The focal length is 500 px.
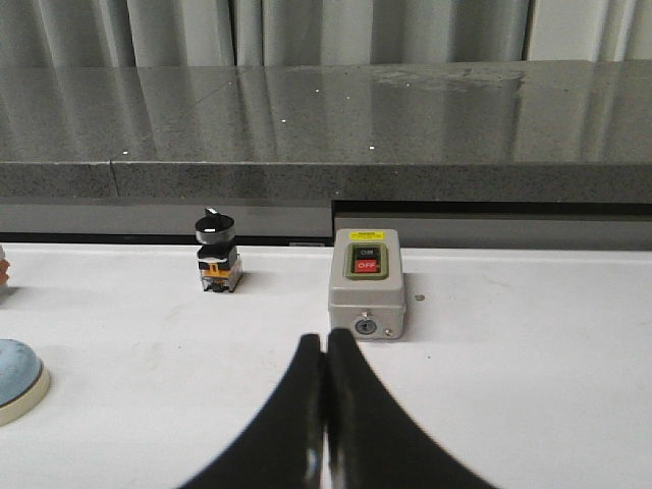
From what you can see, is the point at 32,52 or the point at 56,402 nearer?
the point at 56,402

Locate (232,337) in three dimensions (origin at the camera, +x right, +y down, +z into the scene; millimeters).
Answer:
(-72, 84, 404)

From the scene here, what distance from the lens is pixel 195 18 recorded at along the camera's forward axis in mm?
1042

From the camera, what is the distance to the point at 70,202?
541mm

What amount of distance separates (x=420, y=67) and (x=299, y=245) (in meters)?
0.583

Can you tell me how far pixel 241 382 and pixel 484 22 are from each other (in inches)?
37.06

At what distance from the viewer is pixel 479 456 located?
0.299 metres

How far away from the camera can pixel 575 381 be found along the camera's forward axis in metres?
0.350

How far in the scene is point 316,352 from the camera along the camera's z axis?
10.0 centimetres

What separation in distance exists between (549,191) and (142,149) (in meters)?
0.416

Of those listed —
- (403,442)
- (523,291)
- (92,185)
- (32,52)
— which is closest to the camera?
(403,442)

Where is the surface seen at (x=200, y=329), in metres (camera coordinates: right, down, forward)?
(-0.101, 0.080, 0.415)

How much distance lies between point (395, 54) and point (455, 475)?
1.124m

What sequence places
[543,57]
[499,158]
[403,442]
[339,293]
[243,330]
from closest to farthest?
1. [403,442]
2. [339,293]
3. [243,330]
4. [499,158]
5. [543,57]

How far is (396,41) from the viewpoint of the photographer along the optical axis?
3.556ft

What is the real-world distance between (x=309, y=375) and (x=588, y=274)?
45.4 cm

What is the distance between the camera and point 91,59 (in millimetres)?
1128

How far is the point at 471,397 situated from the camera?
0.340m

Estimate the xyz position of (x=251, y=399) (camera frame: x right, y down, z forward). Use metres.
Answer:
(-0.049, 0.114, 0.345)

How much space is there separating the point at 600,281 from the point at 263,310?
0.305 metres

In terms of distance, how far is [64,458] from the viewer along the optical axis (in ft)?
1.007

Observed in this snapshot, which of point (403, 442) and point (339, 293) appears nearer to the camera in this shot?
point (403, 442)

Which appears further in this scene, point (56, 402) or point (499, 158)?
point (499, 158)
